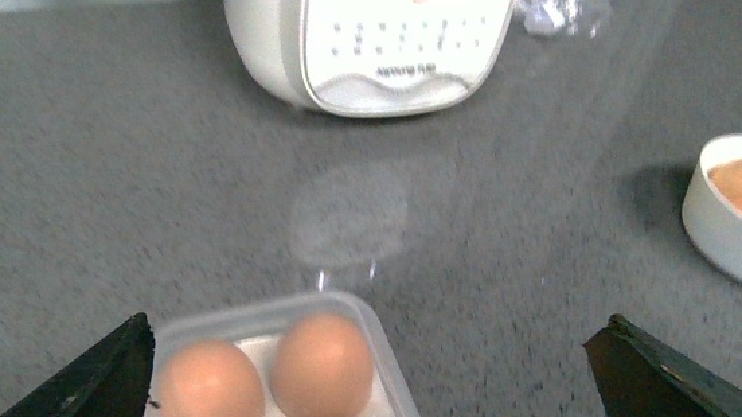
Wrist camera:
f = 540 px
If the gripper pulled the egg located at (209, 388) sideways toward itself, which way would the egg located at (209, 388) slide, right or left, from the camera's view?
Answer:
right
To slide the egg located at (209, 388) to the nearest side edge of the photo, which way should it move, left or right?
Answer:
left
